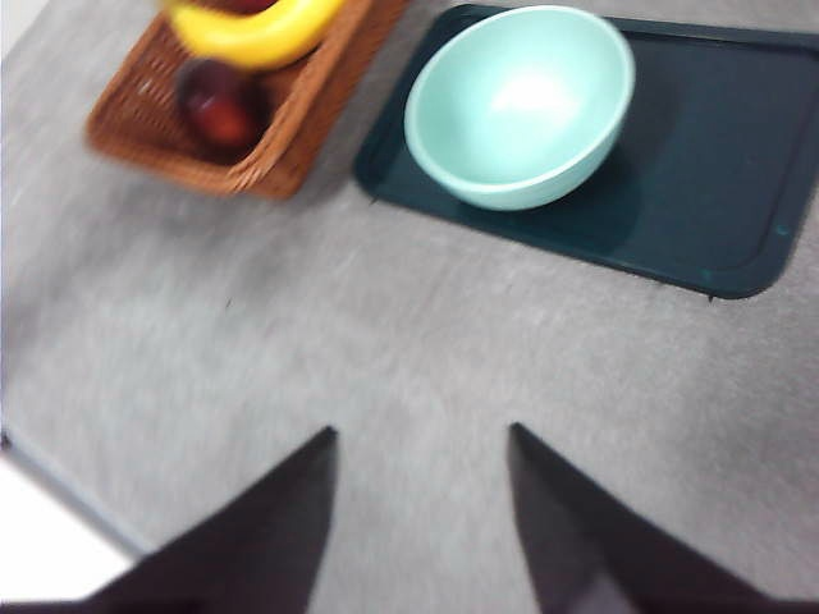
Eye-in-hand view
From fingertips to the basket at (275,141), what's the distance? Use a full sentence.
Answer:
From the fingertips, the distance to the basket comes to 0.286 meters.
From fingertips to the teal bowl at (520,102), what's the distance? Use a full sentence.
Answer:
From the fingertips, the distance to the teal bowl comes to 0.298 meters.
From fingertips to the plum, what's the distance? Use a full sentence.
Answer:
From the fingertips, the distance to the plum comes to 0.357 meters.
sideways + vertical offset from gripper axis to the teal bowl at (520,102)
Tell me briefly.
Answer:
You'd move 0.063 meters right and 0.059 meters up.
